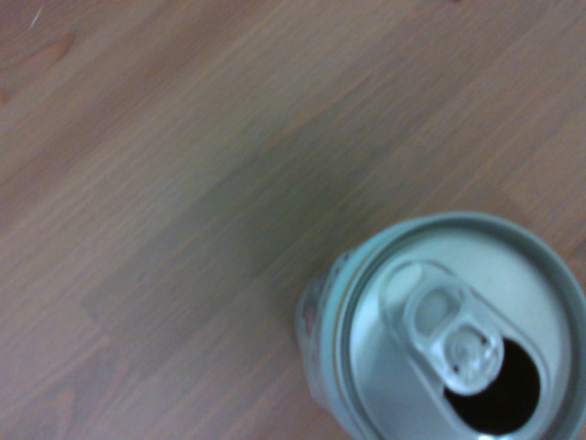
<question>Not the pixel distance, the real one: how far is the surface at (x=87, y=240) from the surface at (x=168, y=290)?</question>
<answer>4.2 centimeters</answer>
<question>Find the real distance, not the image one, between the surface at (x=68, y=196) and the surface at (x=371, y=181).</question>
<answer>13.7 centimeters</answer>
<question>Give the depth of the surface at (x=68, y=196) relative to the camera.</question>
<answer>24.8 centimeters</answer>
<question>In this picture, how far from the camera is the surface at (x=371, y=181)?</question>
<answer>25.9 centimeters</answer>
